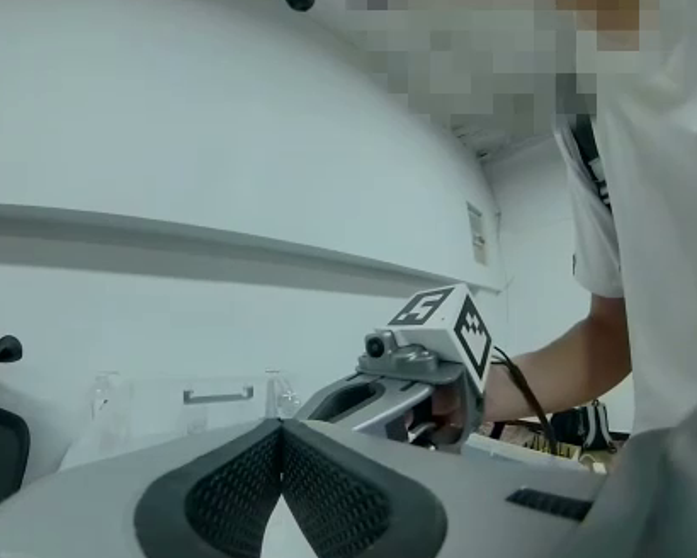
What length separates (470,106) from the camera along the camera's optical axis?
2048 mm

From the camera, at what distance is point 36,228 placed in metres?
0.444

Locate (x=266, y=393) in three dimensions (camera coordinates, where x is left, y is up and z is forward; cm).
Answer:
(20.4, -30.2, 60.9)

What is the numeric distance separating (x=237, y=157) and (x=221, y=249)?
1.170 feet

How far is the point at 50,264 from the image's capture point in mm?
473

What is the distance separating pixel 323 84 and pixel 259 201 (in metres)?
0.875

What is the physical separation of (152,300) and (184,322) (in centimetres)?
14.1

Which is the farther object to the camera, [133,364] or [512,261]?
[512,261]

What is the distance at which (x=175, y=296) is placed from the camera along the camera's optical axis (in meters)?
0.766

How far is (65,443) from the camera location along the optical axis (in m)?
0.403

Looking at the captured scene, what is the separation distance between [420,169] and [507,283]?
151.4cm

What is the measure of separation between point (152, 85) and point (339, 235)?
959 mm

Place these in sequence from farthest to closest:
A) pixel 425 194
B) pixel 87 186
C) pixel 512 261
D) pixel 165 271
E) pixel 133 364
pixel 512 261 > pixel 425 194 > pixel 165 271 > pixel 133 364 > pixel 87 186

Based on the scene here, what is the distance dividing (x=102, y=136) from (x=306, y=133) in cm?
83.2

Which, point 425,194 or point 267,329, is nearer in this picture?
point 267,329

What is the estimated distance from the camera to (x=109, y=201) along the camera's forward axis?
537 mm

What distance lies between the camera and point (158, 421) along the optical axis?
42.8cm

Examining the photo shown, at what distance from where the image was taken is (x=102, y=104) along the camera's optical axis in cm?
52.3

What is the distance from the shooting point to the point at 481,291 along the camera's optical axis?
2265 mm

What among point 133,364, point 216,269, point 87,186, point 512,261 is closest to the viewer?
point 87,186

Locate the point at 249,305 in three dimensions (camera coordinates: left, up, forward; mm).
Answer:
(386, -103, 956)

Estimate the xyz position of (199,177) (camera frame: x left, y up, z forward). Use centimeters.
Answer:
(48.0, 35.7, 74.6)

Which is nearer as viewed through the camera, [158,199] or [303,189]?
[158,199]
